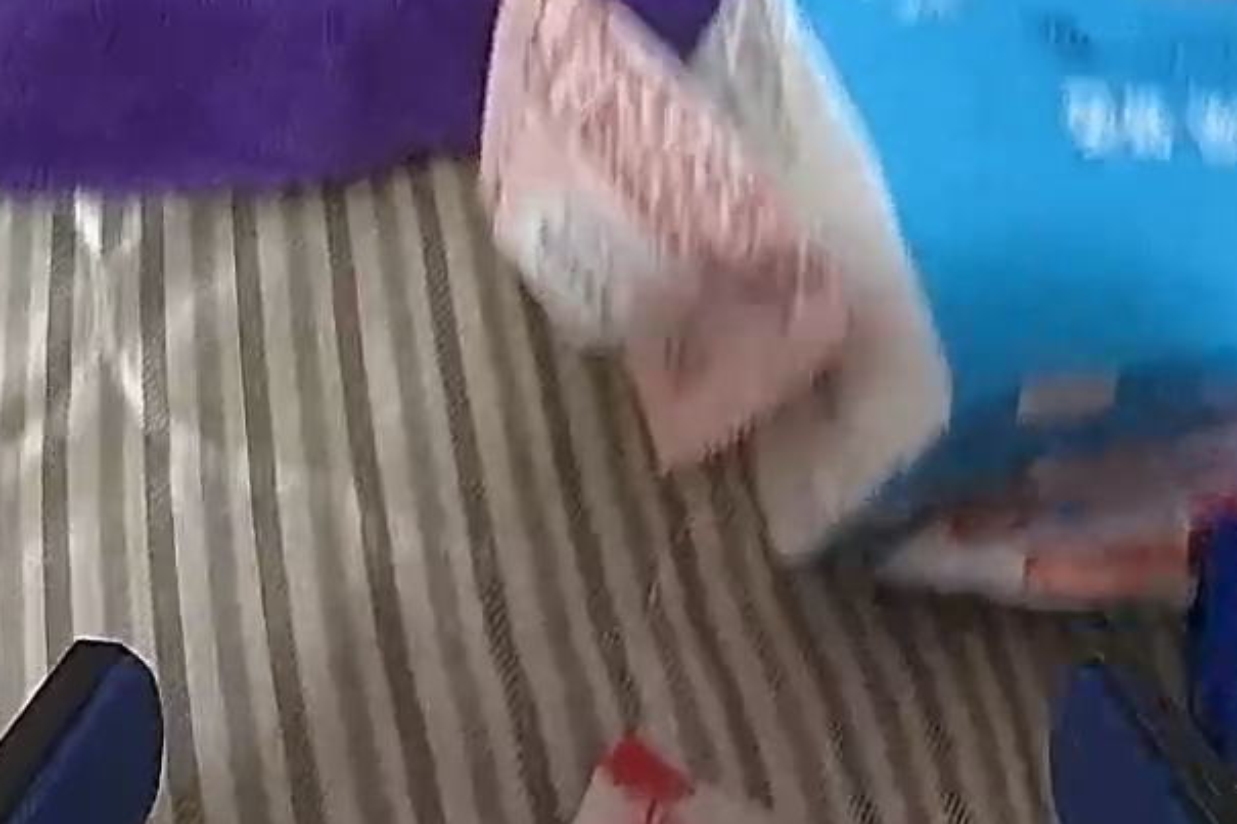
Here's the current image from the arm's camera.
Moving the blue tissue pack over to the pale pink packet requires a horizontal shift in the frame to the left.
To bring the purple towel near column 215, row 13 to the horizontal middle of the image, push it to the right.
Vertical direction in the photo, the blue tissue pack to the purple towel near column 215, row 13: up.
